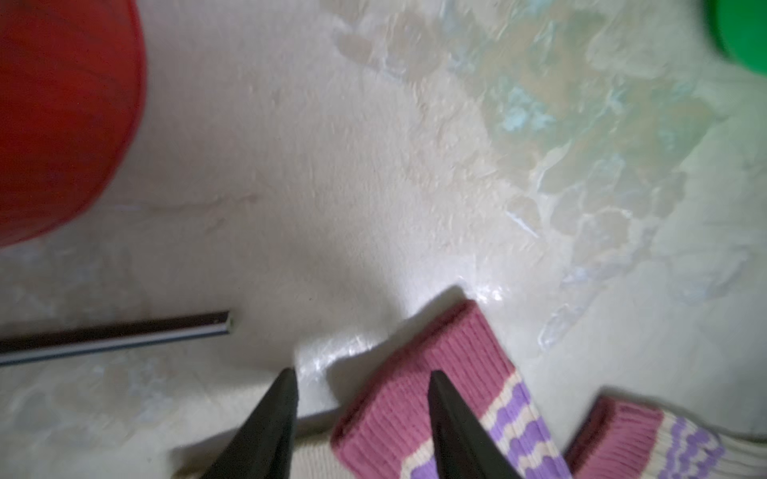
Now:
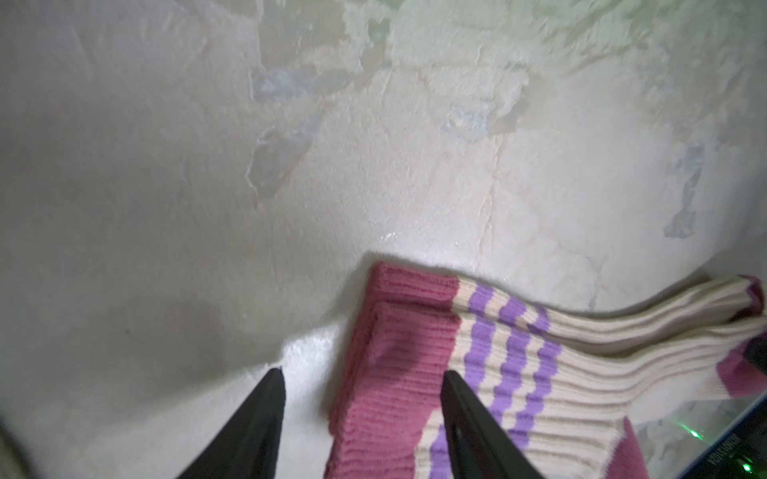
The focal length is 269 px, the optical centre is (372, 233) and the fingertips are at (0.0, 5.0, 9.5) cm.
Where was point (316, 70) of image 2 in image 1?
[601, 265]
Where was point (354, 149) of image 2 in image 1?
[610, 316]
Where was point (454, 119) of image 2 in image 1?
[683, 290]
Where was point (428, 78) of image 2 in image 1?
[673, 263]
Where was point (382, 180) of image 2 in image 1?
[621, 336]
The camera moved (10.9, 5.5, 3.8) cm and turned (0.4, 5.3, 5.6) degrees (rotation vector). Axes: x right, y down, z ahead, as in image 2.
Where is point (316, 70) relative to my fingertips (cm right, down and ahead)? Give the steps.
In image 1: (601, 265)
Lens distortion: small
With the camera's turn undone = (601, 265) rotated by (-0.4, -5.3, -5.6) degrees = (563, 245)
Parallax in x = 563 - 316 = 247 px
Pixels from centre = 563 - 372 = 191 px
Depth = (focal length * move right - pixels from centre * move ahead) / parallax = (269 * 10.9 - 191 * 3.8) / 247 = (2932.1 - 725.8) / 247 = 2206.3 / 247 = 8.9 cm
Right of the camera: about -1.9 cm
Down from the camera: about -5.1 cm
Offset = (right, down, depth) - fingertips = (-1.9, -5.1, 8.9) - (0.0, 5.0, 9.5) = (-1.9, -10.1, -0.6) cm
Between the fingers? no
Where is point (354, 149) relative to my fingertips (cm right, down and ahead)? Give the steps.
In image 1: (610, 316)
Lens distortion: small
With the camera's turn undone = (610, 316) rotated by (-0.4, -5.3, -5.6) degrees = (576, 291)
Parallax in x = 576 - 354 = 222 px
Pixels from centre = 576 - 372 = 204 px
Depth = (focal length * move right - pixels from centre * move ahead) / parallax = (269 * 10.9 - 204 * 3.8) / 222 = (2932.1 - 775.2) / 222 = 2156.9 / 222 = 9.7 cm
Right of the camera: about -0.6 cm
Down from the camera: about -2.8 cm
Offset = (right, down, depth) - fingertips = (-0.6, -2.8, 9.7) - (0.0, 5.0, 9.5) = (-0.6, -7.8, 0.2) cm
Between the fingers? no
